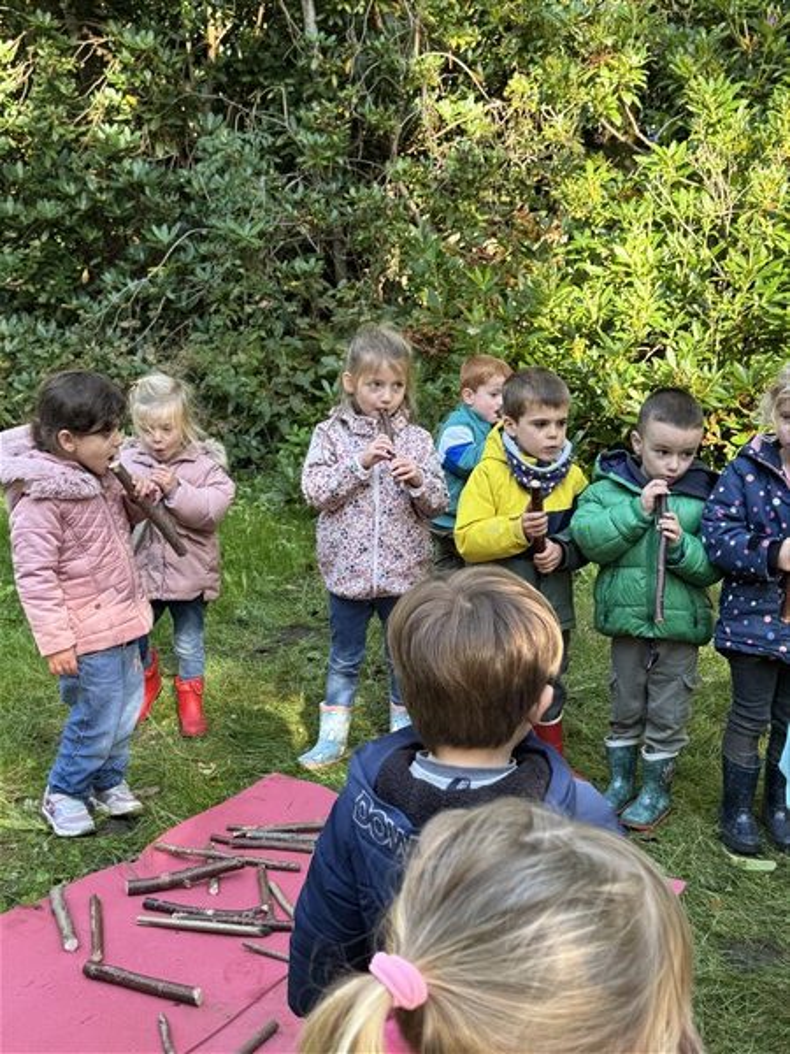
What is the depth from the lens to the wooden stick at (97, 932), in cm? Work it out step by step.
Opposite edges: (96, 895), (97, 963)
Physical size across the view: about 21.3 cm
Size in pixels = sqrt((97 - 96)^2 + (963 - 895)^2) = 68 px
Focal length: about 1070 px
Depth = focal length * physical size / size in pixels = 1070 * 21.3 / 68 = 335.2 cm
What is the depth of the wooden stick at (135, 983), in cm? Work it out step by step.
Opposite edges: (83, 967), (202, 999)
Physical size across the view: about 36.1 cm
Size in pixels = sqrt((202 - 83)^2 + (999 - 967)^2) = 123 px
Depth = focal length * physical size / size in pixels = 1070 * 36.1 / 123 = 314.0 cm
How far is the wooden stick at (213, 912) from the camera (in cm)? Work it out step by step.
Opposite edges: (142, 905), (267, 915)
Physical size across the view: about 41.4 cm
Size in pixels = sqrt((267 - 142)^2 + (915 - 905)^2) = 125 px
Depth = focal length * physical size / size in pixels = 1070 * 41.4 / 125 = 354.4 cm
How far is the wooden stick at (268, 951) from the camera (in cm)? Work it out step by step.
Opposite edges: (242, 944), (288, 959)
Physical size across the view: about 15.0 cm
Size in pixels = sqrt((288 - 242)^2 + (959 - 944)^2) = 48 px
Depth = focal length * physical size / size in pixels = 1070 * 15.0 / 48 = 334.4 cm
